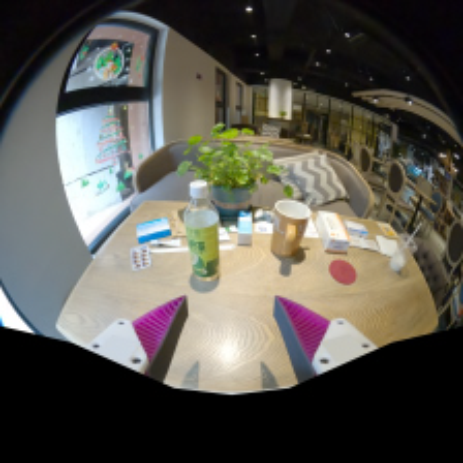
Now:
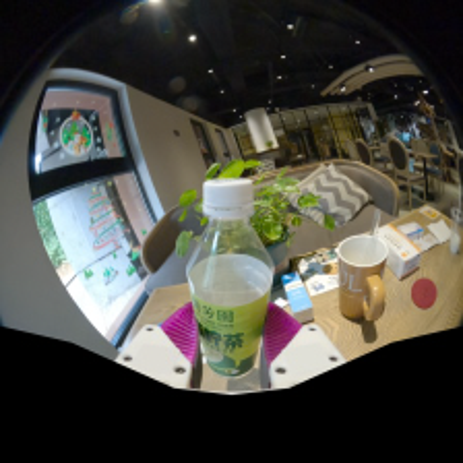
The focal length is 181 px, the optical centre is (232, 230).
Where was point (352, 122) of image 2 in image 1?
[371, 131]
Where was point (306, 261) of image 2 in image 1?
[262, 211]
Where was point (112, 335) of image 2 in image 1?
[90, 241]
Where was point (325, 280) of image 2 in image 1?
[269, 226]
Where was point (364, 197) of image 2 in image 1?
[342, 193]
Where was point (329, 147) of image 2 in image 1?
[339, 141]
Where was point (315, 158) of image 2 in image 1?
[321, 143]
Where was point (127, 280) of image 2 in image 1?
[113, 195]
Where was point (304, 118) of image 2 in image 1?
[327, 106]
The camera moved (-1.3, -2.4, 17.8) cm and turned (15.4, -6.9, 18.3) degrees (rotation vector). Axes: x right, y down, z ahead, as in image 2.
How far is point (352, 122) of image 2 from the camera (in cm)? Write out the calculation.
In image 1: (371, 131)
Lens distortion: too large to triangulate
Depth ≈ 430.7 cm
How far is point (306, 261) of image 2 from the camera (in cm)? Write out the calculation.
In image 1: (262, 211)
Lens distortion: too large to triangulate
Depth ≈ 45.0 cm
